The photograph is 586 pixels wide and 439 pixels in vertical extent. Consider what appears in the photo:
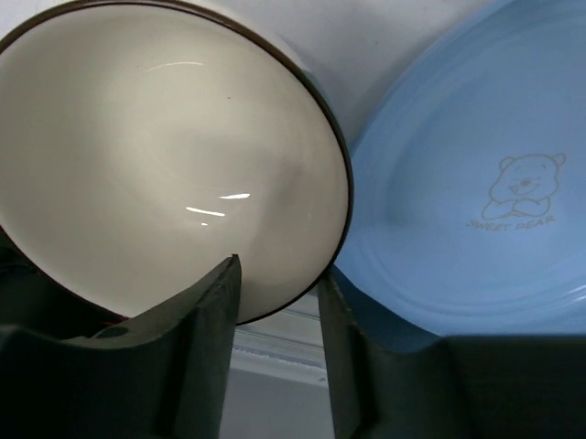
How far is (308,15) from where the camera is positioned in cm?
13.4

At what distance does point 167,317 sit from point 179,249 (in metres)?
0.077

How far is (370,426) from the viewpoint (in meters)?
0.062

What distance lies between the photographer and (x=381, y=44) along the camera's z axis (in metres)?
0.139

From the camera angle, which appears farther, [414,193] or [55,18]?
[414,193]

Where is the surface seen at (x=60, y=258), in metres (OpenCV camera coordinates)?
(-0.088, 0.014, 0.135)

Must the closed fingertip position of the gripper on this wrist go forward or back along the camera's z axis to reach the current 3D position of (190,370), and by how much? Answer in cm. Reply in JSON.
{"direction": "back", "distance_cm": 7.0}

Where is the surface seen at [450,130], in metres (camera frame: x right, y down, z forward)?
(0.069, -0.040, 0.154)

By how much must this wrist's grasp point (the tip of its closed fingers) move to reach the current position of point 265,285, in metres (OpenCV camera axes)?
(-0.005, 0.009, -0.002)

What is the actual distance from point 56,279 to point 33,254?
12 millimetres

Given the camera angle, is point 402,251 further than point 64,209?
Yes

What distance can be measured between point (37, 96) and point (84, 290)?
0.235 feet

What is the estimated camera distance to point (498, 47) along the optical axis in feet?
0.432

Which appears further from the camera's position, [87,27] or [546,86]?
[546,86]

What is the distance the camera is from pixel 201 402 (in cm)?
8.8

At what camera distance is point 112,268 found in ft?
0.464

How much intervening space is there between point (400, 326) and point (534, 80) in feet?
0.410

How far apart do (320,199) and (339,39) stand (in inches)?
2.48

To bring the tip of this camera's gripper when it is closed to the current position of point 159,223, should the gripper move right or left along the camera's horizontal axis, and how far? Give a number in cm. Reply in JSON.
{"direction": "left", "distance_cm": 5.4}

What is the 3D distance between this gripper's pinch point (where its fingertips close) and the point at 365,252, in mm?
58

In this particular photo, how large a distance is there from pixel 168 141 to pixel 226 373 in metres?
0.097

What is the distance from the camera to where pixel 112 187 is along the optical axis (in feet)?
0.493

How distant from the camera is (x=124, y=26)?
4.27 inches

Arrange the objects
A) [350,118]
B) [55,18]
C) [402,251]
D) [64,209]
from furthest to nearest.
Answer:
[402,251]
[350,118]
[64,209]
[55,18]

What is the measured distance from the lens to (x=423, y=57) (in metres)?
0.129

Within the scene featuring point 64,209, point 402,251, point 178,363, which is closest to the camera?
point 178,363

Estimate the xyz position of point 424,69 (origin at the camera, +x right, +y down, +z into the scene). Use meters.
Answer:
(0.048, -0.055, 0.128)
